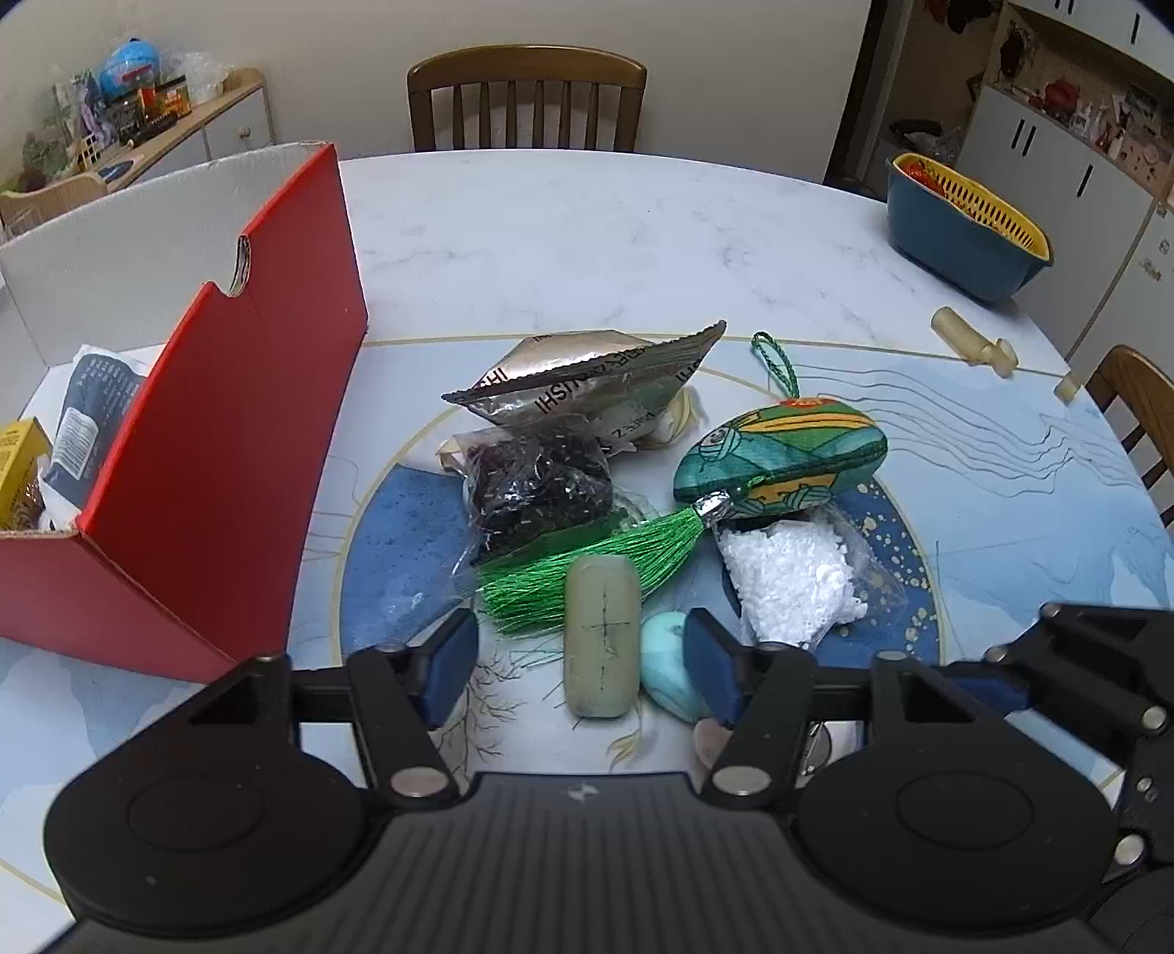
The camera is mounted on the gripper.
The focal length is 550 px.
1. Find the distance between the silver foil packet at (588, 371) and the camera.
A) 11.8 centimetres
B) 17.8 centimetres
B
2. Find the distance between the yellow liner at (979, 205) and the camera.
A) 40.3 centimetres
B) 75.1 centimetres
A
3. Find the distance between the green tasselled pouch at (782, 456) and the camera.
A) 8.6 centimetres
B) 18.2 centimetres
B
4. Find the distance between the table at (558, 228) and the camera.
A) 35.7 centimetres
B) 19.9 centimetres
A
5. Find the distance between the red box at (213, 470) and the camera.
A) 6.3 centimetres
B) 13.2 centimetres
B
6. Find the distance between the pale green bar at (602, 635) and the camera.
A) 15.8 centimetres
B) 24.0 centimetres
A
